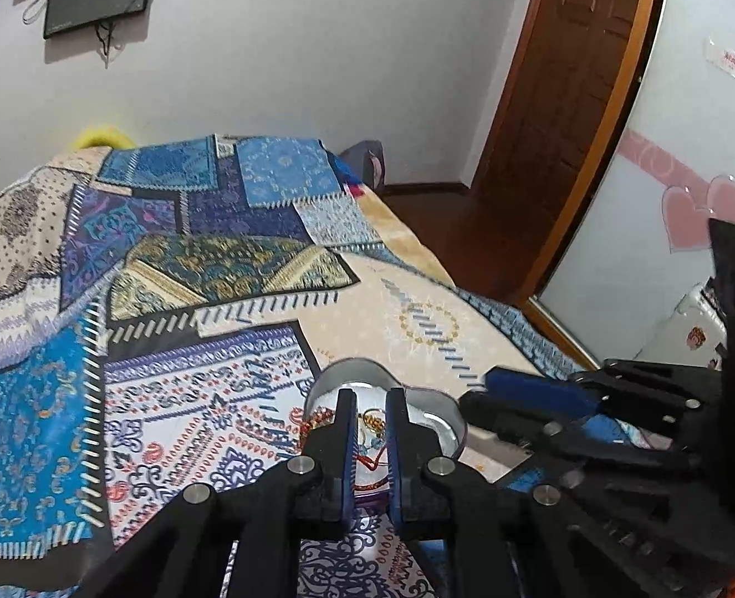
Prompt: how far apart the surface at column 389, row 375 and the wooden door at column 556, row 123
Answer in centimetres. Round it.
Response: about 189 cm

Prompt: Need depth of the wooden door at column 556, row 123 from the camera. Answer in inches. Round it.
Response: about 57 in

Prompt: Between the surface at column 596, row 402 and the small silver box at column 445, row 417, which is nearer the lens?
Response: the surface at column 596, row 402

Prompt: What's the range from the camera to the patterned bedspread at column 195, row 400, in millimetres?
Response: about 214 mm

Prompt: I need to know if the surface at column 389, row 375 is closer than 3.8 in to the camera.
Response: no

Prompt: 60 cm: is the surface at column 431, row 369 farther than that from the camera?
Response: no

